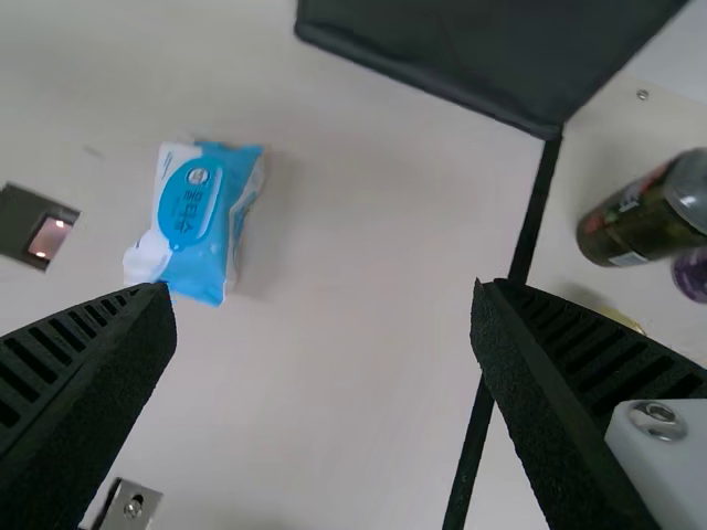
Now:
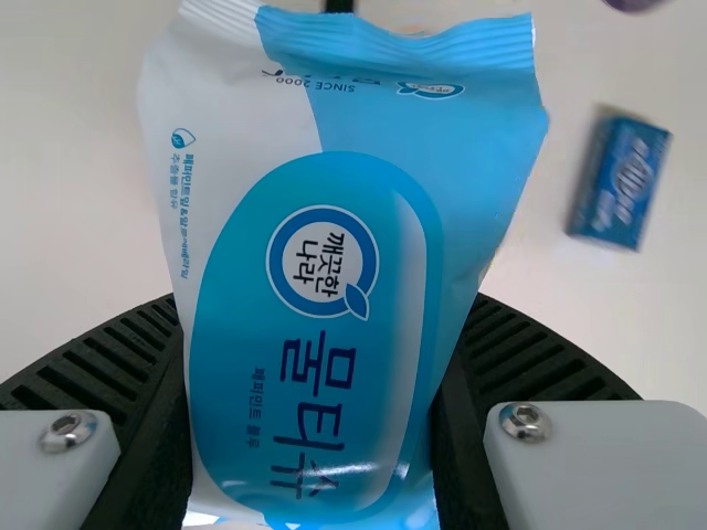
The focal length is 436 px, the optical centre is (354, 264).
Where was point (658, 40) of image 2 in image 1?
out of view
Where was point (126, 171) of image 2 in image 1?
[378, 321]
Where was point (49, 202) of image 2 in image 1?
[325, 328]
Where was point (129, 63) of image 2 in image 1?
[398, 257]
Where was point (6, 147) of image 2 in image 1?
[310, 287]
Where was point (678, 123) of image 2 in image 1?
out of view
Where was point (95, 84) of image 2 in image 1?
[374, 264]
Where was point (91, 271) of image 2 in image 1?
[337, 380]
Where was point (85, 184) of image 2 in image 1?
[350, 323]
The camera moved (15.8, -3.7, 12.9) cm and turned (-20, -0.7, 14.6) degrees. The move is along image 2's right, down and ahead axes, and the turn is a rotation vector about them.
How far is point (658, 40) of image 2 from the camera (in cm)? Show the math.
In image 1: out of view, so can't triangulate
Depth ≈ 28.1 cm
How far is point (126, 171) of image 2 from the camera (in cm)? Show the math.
In image 1: (378, 321)
Lens distortion: small
Without the rotation = (378, 321) rotated by (20, 0.7, -14.6) degrees = (378, 160)
Shift in x = 378 − 126 = 252 px
Pixels from centre = 378 − 354 = 24 px
Depth = (focal length × move right − pixels from centre × move ahead) ÷ shift = (436 × 15.8 − 24 × 12.9) ÷ 252 = (6888.8 − 309.6) ÷ 252 = 6579.2 ÷ 252 = 26.1 cm
